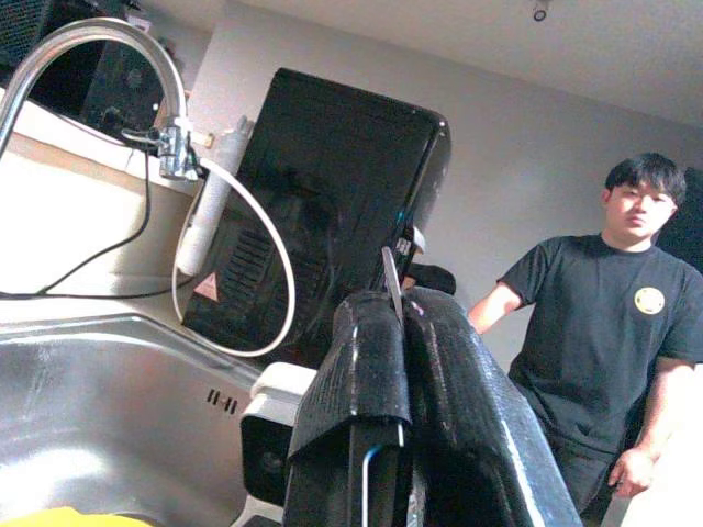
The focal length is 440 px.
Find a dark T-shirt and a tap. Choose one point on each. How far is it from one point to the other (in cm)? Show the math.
Dark T-shirt: at (616, 310), depth ≈ 107.7 cm
Tap: at (171, 139), depth ≈ 36.3 cm
Offset in the image plane ≈ 83.0 cm
Depth offset = 107.7 − 36.3 = 71.4 cm
Distance = √(offset in the image plane² + depth offset²) = √(83.0² + 71.4²) = 109.5 cm
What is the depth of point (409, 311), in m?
0.08
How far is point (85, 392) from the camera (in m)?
0.55
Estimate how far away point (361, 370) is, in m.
0.07
